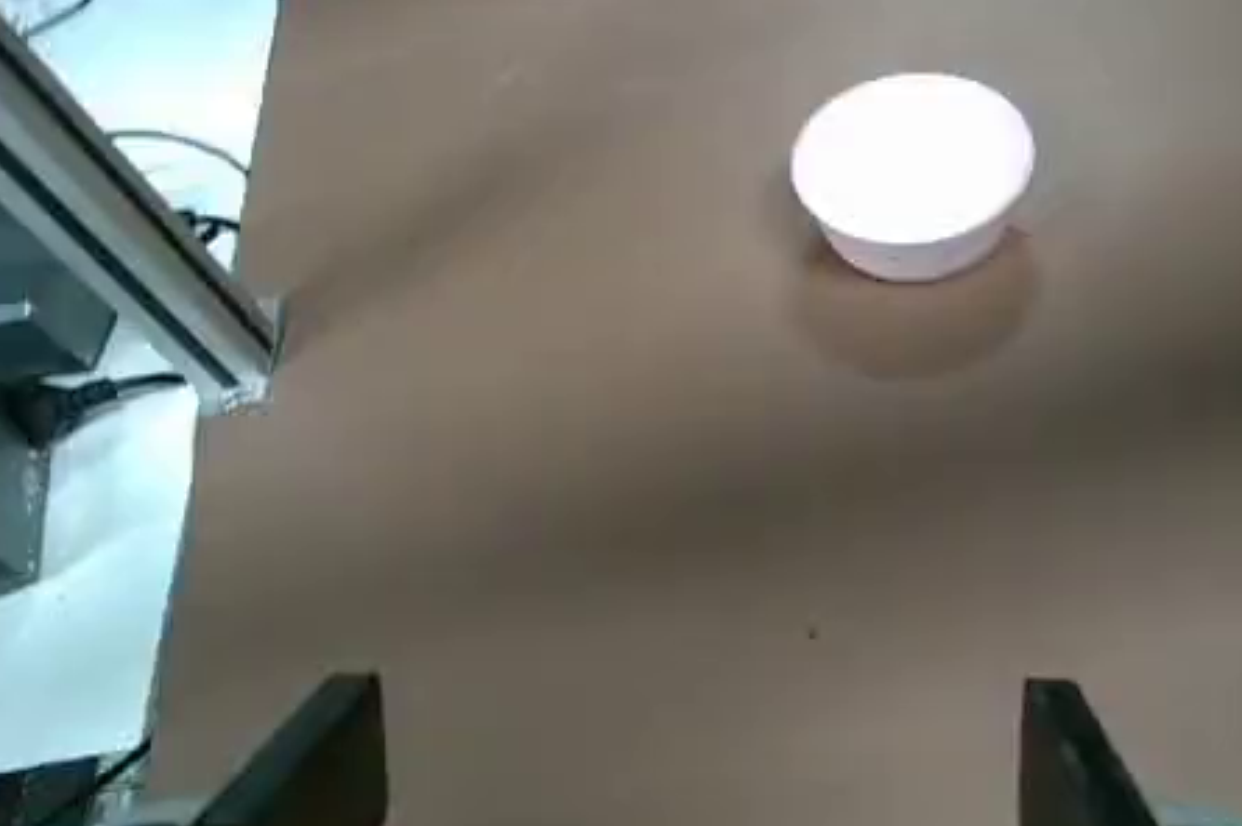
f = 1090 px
Width-wise, the tiny white roundish vitamin box comes in at 4.6 inches.
From the lens, the tiny white roundish vitamin box is about 21.6 inches away.
